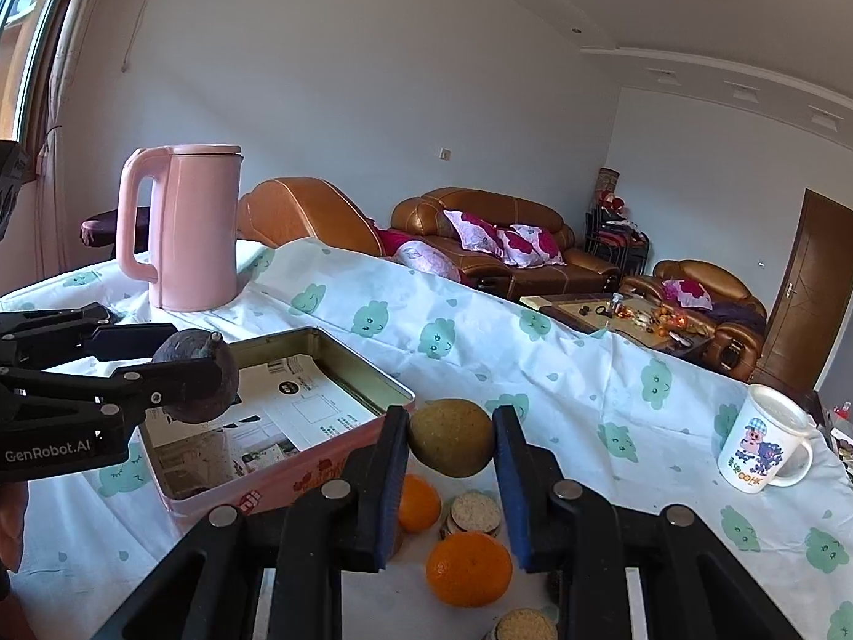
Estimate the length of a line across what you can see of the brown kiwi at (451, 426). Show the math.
Physical size ≈ 2.4 cm
Edge pixels: (451, 398), (451, 477)
Size in pixels = 477 - 398 = 79 px
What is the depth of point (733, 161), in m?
3.03
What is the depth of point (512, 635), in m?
0.13
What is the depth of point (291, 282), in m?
0.51
